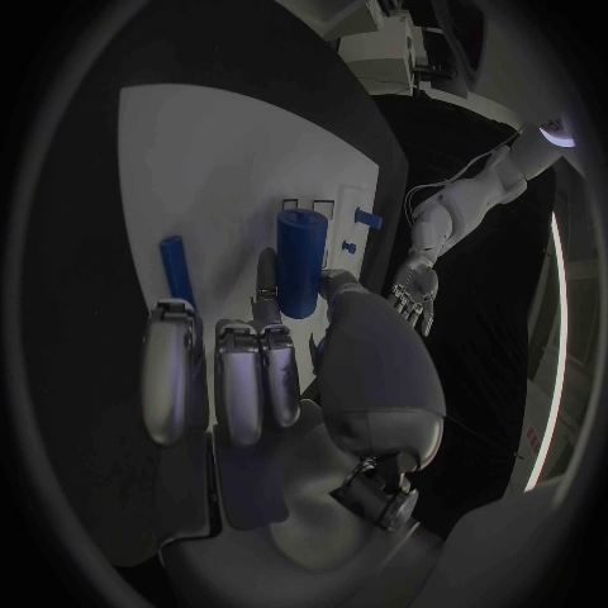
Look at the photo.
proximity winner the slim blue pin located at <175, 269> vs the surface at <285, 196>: The slim blue pin located at <175, 269>.
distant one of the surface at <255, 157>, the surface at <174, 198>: The surface at <255, 157>.
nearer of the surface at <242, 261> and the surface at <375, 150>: The surface at <242, 261>.
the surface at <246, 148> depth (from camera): 10.5 cm.
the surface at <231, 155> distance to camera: 9.9 cm.
